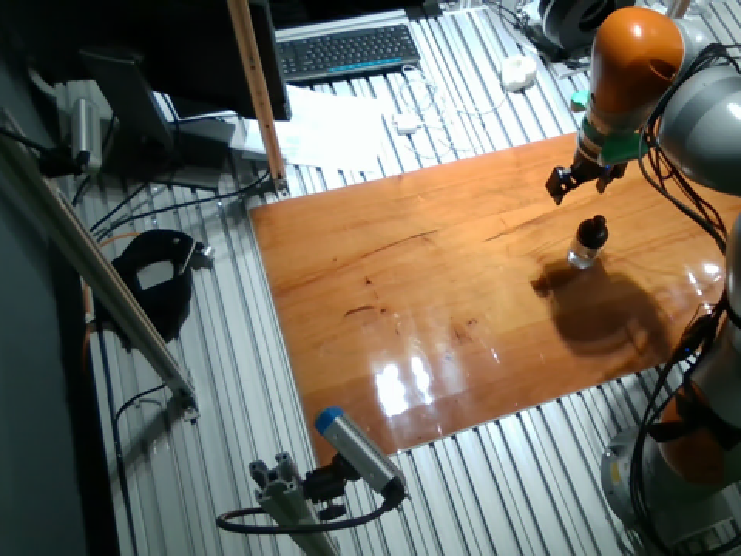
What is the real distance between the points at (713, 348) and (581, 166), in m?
0.430
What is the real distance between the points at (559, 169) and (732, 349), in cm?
48.8
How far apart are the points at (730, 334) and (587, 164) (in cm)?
44.2
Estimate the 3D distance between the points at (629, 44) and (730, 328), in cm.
40.0
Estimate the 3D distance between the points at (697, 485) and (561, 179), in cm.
55.3
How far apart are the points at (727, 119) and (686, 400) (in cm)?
37.3
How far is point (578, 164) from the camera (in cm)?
122.0
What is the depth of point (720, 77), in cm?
85.7
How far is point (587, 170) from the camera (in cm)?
121.1
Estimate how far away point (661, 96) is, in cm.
100.6
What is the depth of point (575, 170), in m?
1.233
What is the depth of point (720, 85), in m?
0.847
